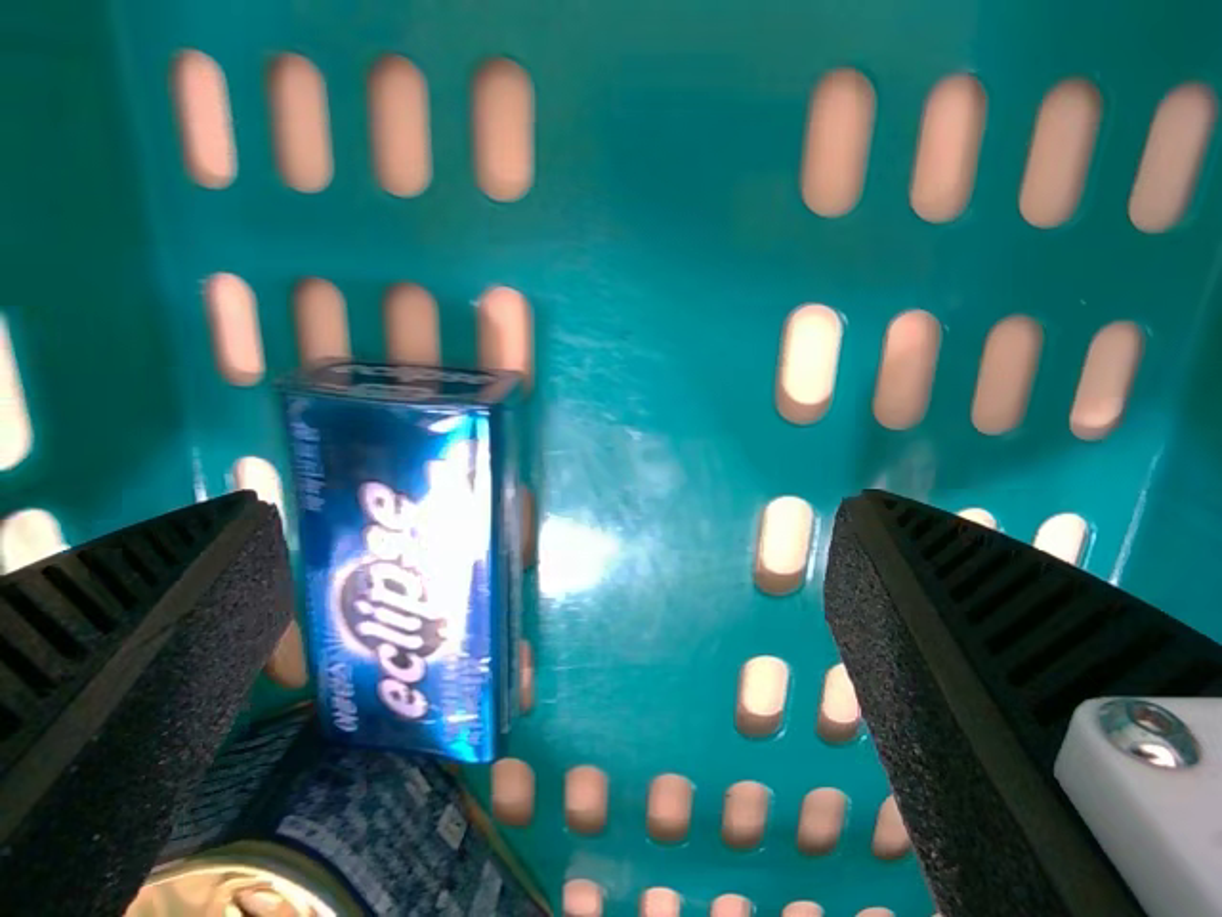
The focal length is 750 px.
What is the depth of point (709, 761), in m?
0.17
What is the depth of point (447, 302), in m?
0.14
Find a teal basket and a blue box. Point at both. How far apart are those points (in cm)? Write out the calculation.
Teal basket: at (982, 182), depth ≈ 12.5 cm
Blue box: at (405, 449), depth ≈ 12.3 cm
Difference across the image ≈ 10.7 cm
Depth difference = 12.5 − 12.3 = 0.2 cm
Distance = √(difference across the image² + depth difference²) = √(10.7² + 0.2²) = 10.7 cm
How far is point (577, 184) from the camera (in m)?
0.13
